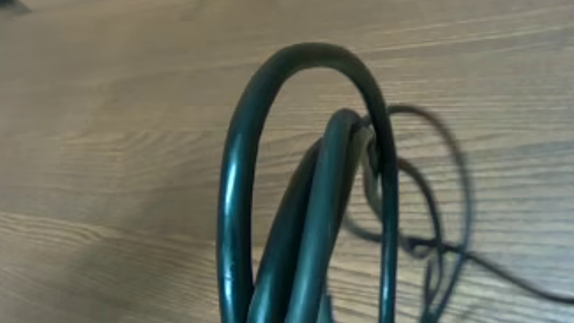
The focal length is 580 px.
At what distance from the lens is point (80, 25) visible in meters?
0.900

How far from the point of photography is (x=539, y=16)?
48.7 cm

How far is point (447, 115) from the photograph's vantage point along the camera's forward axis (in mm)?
481

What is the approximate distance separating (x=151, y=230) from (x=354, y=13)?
30.8 cm

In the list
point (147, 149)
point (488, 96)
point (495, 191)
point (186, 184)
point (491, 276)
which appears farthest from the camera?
point (147, 149)

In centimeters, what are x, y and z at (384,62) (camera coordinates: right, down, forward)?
(9.2, -9.4, 54.6)

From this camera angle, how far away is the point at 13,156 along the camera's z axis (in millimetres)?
797

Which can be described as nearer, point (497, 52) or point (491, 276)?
point (491, 276)

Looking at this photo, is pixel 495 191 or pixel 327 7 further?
pixel 327 7

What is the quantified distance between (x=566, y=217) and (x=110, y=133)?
0.525 m

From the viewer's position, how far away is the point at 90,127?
73.6 centimetres

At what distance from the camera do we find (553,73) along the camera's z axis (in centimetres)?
45.3

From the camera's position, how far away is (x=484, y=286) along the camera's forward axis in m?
0.397

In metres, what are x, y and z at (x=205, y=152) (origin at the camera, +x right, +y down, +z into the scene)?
(-0.086, -0.009, 0.605)

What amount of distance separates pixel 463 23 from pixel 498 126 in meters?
0.119

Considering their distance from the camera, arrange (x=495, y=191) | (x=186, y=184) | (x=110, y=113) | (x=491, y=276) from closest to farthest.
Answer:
(x=491, y=276) → (x=495, y=191) → (x=186, y=184) → (x=110, y=113)

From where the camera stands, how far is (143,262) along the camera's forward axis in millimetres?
569

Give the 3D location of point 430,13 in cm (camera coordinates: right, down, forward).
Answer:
(13.6, -14.1, 54.9)

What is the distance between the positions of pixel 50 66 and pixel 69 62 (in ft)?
0.148

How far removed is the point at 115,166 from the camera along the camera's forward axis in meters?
0.669

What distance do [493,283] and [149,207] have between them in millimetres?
359

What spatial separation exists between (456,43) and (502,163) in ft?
0.441

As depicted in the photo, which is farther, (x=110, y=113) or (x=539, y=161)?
(x=110, y=113)
